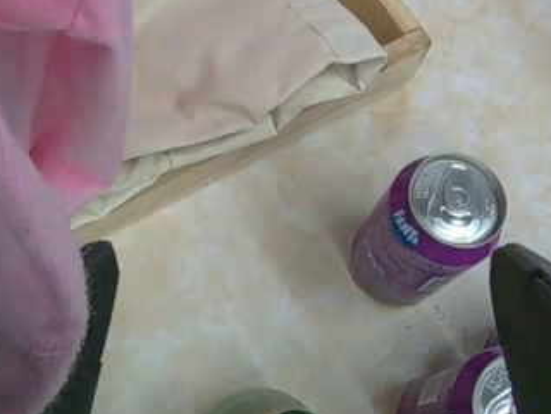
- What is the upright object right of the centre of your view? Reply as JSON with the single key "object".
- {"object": "drink can"}
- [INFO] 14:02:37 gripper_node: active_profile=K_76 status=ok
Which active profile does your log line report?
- K_76
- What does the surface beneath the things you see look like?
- Mottled cream and beige, stone-like
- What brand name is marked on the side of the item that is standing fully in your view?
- Fanta
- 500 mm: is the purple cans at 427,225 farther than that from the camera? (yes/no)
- no
